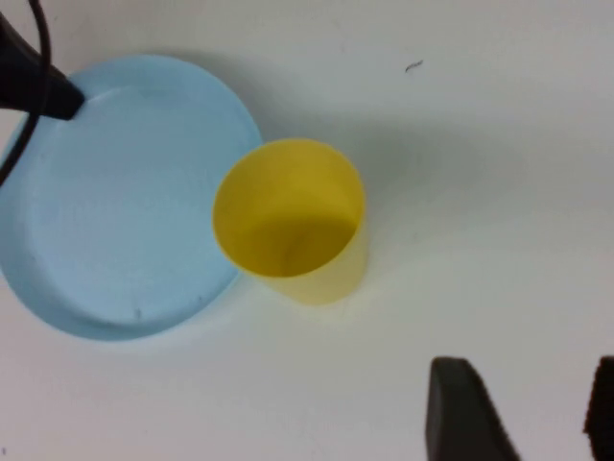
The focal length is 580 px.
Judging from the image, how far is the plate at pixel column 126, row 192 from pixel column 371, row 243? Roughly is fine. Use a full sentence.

The 3D distance between the plate at pixel column 126, row 192 and pixel column 371, row 243 comes to 0.18 m.

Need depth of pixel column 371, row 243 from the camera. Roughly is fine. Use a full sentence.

Pixel column 371, row 243 sits 0.36 m from the camera.

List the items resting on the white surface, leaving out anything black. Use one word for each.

cup, plate

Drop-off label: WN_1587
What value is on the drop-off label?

The drop-off label says WN_1587.

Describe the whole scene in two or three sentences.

A yellow cup and a light blue plate sit on a plain white surface, with the cup right beside the plate. Dark gripper parts show at the lower right, and a black object with a cable reaches in at the upper left.

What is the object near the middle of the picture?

It is a yellow cup.

